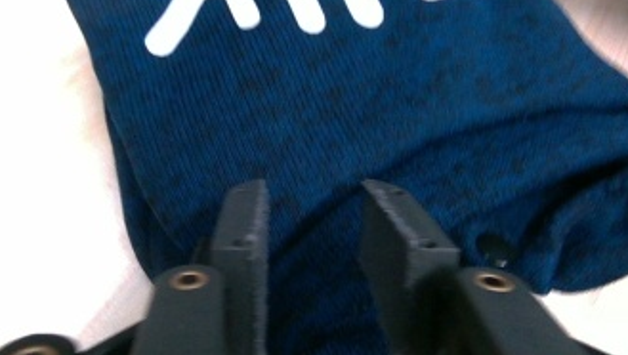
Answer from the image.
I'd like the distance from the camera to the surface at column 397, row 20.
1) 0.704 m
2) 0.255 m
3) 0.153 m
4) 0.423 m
3
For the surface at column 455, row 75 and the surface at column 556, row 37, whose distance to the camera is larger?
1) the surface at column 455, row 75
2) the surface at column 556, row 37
2
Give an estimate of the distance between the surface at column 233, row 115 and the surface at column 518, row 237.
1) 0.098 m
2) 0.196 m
1
